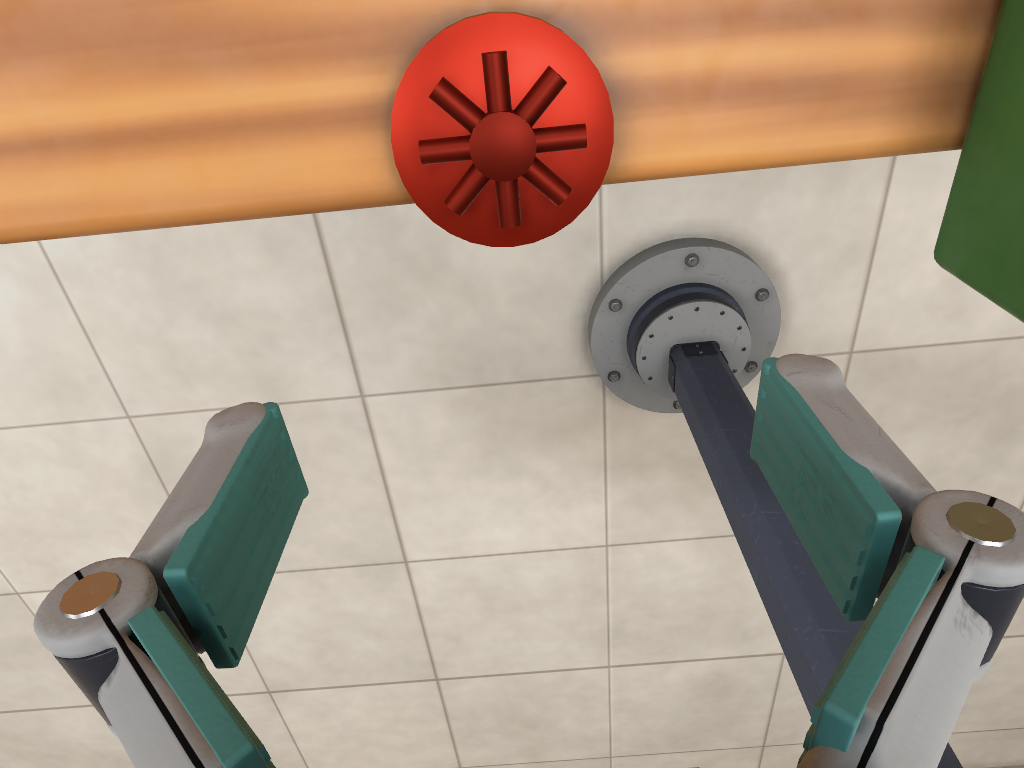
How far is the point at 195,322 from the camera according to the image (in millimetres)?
1246

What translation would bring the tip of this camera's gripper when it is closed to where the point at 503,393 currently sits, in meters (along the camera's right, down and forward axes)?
(-0.020, 0.011, 1.214)

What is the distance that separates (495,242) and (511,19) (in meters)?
0.091

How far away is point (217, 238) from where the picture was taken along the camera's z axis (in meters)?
1.156

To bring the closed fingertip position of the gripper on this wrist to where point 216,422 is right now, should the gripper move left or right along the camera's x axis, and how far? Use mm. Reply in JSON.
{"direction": "left", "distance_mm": 59}

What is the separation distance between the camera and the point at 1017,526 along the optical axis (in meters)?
0.086

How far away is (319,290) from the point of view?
3.986 ft

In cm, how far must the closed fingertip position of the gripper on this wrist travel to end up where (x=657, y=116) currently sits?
20.6

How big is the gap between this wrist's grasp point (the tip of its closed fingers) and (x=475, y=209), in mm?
179

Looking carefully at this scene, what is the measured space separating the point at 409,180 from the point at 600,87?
0.295 ft

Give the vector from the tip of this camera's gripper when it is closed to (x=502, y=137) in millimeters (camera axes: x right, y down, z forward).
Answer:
(-6, -109, 129)

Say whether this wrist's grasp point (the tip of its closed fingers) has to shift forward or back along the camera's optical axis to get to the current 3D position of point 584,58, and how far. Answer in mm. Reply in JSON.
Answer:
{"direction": "forward", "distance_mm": 126}

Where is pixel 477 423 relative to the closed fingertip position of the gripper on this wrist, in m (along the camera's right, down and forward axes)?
(-0.076, 0.076, 1.254)

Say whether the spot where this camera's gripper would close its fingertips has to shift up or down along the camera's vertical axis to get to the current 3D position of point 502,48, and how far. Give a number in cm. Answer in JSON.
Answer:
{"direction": "up", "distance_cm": 14.1}

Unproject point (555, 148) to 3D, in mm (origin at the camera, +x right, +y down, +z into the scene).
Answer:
(18, -99, 272)

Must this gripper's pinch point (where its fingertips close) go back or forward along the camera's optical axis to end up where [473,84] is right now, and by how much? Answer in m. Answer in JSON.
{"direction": "forward", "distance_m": 0.127}

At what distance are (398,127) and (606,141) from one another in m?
0.089

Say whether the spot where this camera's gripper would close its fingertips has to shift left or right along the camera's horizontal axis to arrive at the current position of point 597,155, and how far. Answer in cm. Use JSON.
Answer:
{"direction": "right", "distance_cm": 3.5}

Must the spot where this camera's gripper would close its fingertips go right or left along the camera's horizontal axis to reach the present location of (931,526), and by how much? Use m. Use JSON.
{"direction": "right", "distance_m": 0.054}

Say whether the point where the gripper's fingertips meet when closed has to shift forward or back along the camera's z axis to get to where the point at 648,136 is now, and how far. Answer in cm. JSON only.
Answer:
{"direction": "forward", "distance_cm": 15.5}
